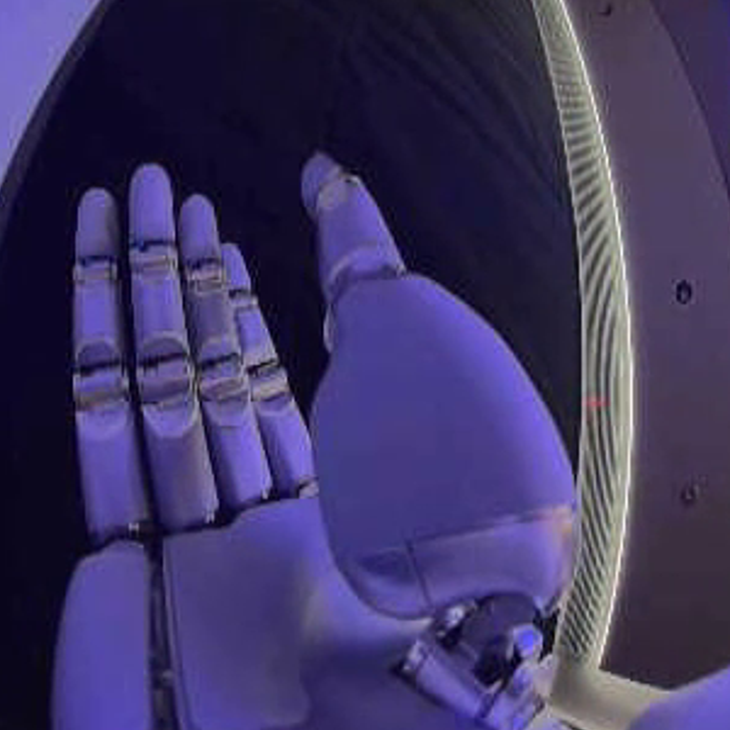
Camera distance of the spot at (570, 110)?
It's roughly 128.4 cm from the lens.
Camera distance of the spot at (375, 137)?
It's roughly 68.4 cm from the lens.
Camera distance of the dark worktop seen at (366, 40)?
It's roughly 68.3 cm from the lens.
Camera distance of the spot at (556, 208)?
It's roughly 115.4 cm from the lens.
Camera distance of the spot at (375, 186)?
It's roughly 67.9 cm from the lens.
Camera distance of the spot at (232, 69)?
It's roughly 48.2 cm from the lens.
